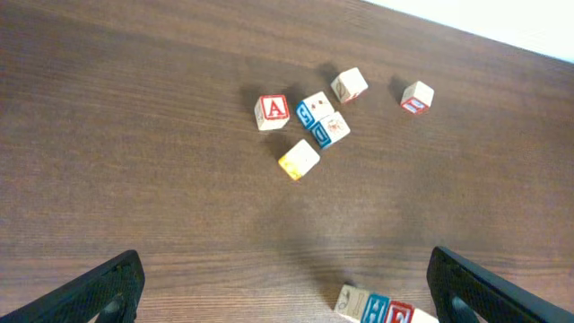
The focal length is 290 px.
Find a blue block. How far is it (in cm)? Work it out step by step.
Position in the image: (317, 130)
Opposite edges: (315, 124), (327, 146)
Size in the image = √((327 - 315)² + (146 - 124)²) = 25 px
Physical size ≈ 3.1 cm
Distance = focal length · physical size / size in the image = 290 · 3.1 / 25 = 36.0 cm
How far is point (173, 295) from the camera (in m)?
0.28
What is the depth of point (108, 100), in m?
0.31
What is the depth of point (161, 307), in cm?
27.1
